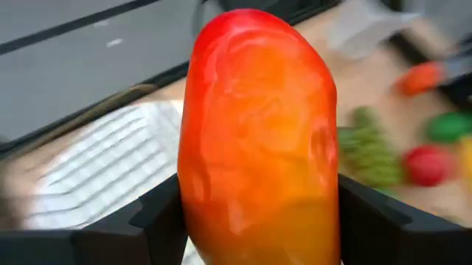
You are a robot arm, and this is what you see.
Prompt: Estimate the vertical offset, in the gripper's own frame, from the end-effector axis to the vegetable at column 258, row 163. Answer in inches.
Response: A correction of 0.9 inches up.

